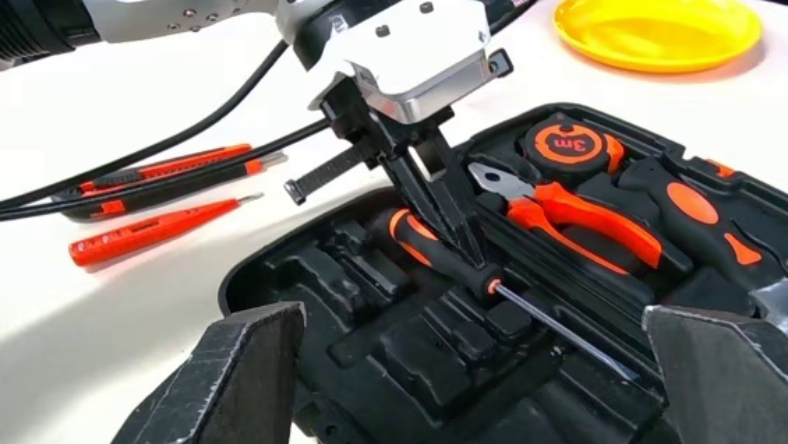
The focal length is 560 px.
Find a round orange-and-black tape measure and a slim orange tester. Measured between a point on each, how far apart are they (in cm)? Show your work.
Round orange-and-black tape measure: at (569, 144), depth: about 36.3 cm
Slim orange tester: at (145, 233), depth: about 34.7 cm
Gap in the image plane: about 27.5 cm
Depth gap = 36.3 - 34.7 = 1.6 cm
Straight-line distance = sqrt(gap in the image plane^2 + depth gap^2) = sqrt(27.5^2 + 1.6^2) = 27.5 cm
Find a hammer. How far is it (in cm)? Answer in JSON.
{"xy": [781, 286], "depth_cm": 26.7}
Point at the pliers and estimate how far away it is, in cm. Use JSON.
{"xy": [603, 221], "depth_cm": 31.2}
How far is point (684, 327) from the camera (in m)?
0.09
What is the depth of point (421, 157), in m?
0.27
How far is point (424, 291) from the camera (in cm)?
29.6
